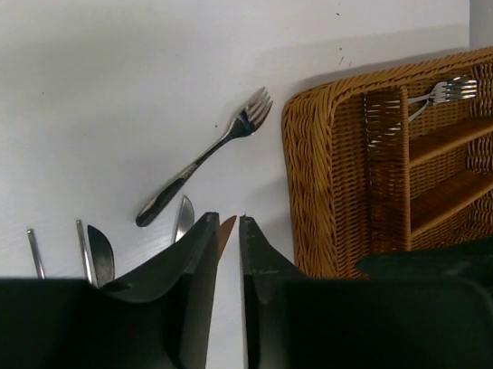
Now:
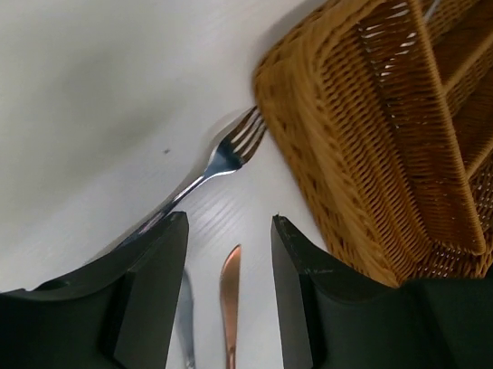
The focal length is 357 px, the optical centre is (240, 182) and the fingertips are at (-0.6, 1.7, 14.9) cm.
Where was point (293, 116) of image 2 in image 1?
[307, 134]
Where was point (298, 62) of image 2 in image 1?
[322, 99]
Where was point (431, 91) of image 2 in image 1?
[401, 161]
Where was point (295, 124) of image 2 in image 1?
[306, 141]
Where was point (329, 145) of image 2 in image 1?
[325, 159]
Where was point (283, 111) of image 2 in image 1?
[301, 131]
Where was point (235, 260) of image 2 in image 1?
[229, 225]
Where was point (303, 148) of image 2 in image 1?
[305, 161]
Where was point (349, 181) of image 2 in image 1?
[330, 191]
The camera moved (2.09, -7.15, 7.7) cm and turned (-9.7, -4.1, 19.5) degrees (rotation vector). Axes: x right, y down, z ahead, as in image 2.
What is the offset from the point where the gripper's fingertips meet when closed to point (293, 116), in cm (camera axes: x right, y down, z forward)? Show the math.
Match in image 1: (307, 134)
Lens distortion: small
With the camera's turn undone = (307, 134) rotated by (9.7, 4.1, -19.5) degrees = (305, 45)
Parallax in y = 45 - 116 = -71 px
Pixels from centre = 45 - 182 = -137 px
Depth = (focal length * move down - pixels from centre * move ahead) / parallax = (357 * (-7.15) - (-137) * 7.7) / (-71) = (-2552.55 - (-1054.9)) / (-71) = -1497.65 / (-71) = 21.1 cm
Right of the camera = (x - centre x) * depth / focal length = (293 - 240) * 21.1 / 357 = 3.1 cm
Down from the camera = (y - centre y) * depth / focal length = (116 - 182) * 21.1 / 357 = -3.9 cm
Offset = (right, down, depth) - fingertips = (3.1, -3.9, 21.1) - (-0.6, 1.7, 14.9) = (3.7, -5.6, 6.2) cm
Between the fingers? no
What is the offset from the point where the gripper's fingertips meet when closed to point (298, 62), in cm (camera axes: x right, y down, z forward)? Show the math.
Match in image 1: (322, 99)
Lens distortion: small
With the camera's turn undone = (322, 99) rotated by (9.7, 4.1, -19.5) degrees = (309, 1)
Parallax in y = 1 - 62 = -61 px
Pixels from centre = 1 - 182 = -181 px
Depth = (focal length * move down - pixels from centre * move ahead) / parallax = (357 * (-7.15) - (-181) * 7.7) / (-61) = (-2552.55 - (-1393.7)) / (-61) = -1158.85 / (-61) = 19.0 cm
Right of the camera = (x - centre x) * depth / focal length = (298 - 240) * 19.0 / 357 = 3.1 cm
Down from the camera = (y - centre y) * depth / focal length = (62 - 182) * 19.0 / 357 = -6.4 cm
Offset = (right, down, depth) - fingertips = (3.1, -6.4, 19.0) - (-0.6, 1.7, 14.9) = (3.7, -8.1, 4.1) cm
Between the fingers? no
